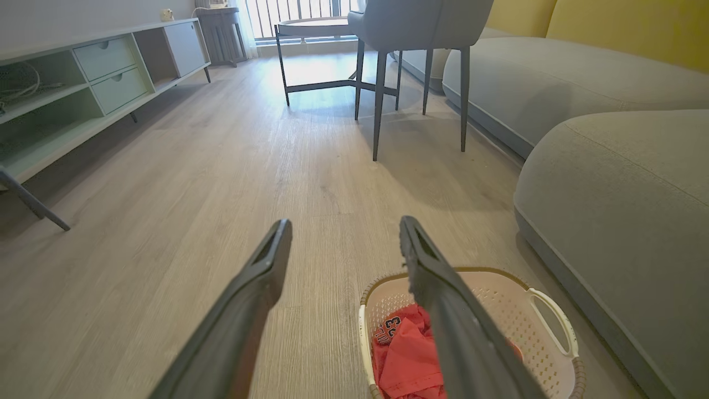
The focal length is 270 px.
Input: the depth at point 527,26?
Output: 1.7 m
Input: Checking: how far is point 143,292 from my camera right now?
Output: 0.7 m
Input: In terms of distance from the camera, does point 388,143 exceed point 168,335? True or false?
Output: True
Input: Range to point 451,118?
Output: 1.5 m
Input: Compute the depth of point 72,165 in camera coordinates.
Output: 1.2 m
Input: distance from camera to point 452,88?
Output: 1.5 m
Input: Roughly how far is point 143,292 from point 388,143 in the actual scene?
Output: 1.0 m
